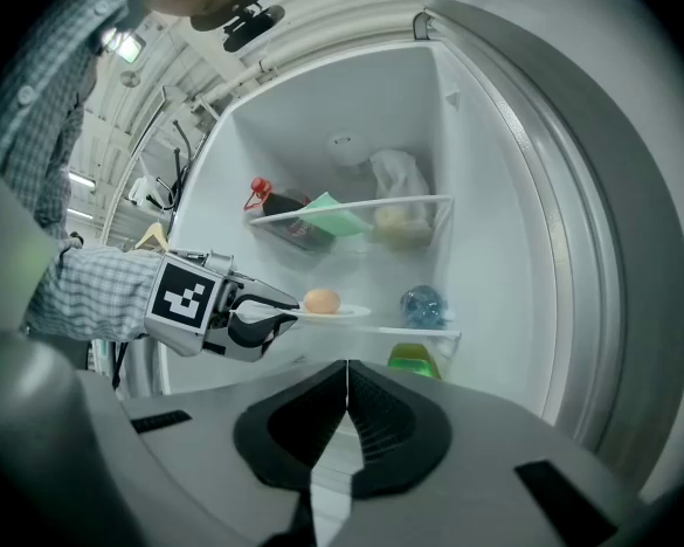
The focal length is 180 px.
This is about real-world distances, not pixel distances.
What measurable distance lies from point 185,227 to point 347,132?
382 mm

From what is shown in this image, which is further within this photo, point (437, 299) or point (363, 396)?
point (437, 299)

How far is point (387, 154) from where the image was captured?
0.372 metres

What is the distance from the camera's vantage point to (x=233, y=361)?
32.3cm

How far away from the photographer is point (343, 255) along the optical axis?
0.594 metres

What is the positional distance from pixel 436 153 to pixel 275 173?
0.403m

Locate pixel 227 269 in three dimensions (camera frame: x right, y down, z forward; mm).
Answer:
(-130, -5, 184)

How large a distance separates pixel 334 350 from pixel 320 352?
5.1 centimetres

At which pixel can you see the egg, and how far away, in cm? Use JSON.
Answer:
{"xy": [322, 300], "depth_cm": 26.5}

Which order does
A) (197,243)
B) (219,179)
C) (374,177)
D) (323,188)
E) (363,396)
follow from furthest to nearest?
(323,188) > (374,177) > (219,179) > (197,243) > (363,396)

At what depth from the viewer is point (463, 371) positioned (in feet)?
0.615

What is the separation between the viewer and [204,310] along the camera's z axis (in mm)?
129

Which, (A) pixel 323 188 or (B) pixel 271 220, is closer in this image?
(B) pixel 271 220

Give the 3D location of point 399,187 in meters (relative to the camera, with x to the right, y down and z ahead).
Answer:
(0.129, -0.196, 0.372)

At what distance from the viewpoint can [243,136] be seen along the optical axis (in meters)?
0.327

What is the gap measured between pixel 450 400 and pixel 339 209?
302 millimetres

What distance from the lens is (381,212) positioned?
387 millimetres

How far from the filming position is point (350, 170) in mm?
463
